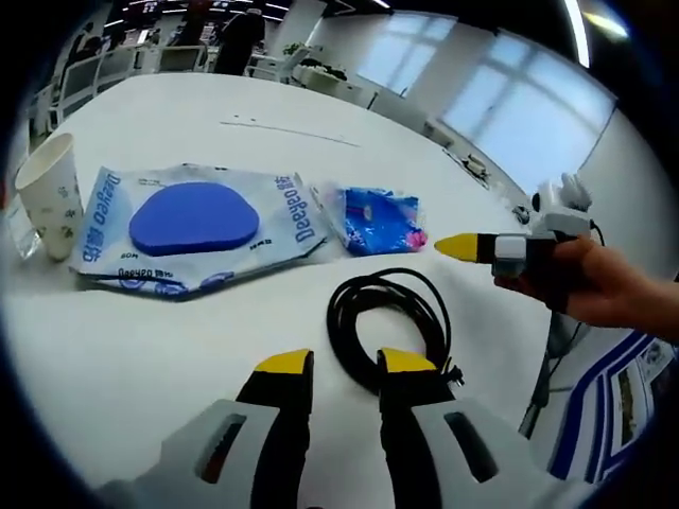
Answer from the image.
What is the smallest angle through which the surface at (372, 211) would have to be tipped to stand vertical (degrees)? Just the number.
46
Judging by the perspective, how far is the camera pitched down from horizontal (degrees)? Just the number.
42
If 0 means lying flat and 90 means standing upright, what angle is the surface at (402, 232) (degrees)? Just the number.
4
